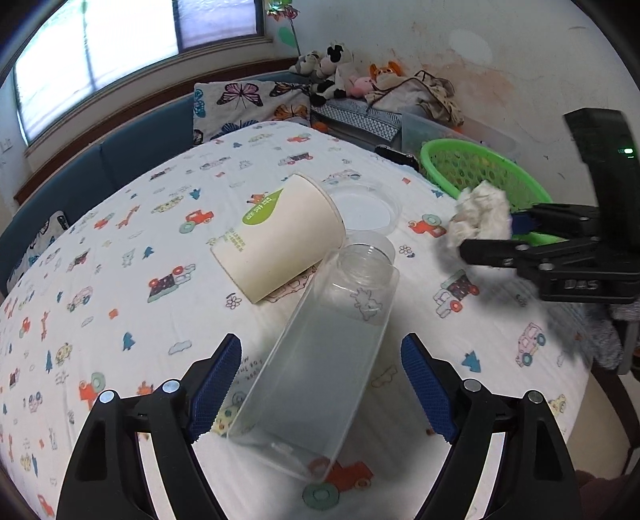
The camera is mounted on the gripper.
Turning the camera which way, right or left, would succeed in moving the green perforated basket seen at x=456, y=165 toward the centre of the frame? -> Right
To push the white cartoon-print cloth seen at x=130, y=299 off the nearer of the photo's left and right edges, which side of it do I poke, right or left? -> Right
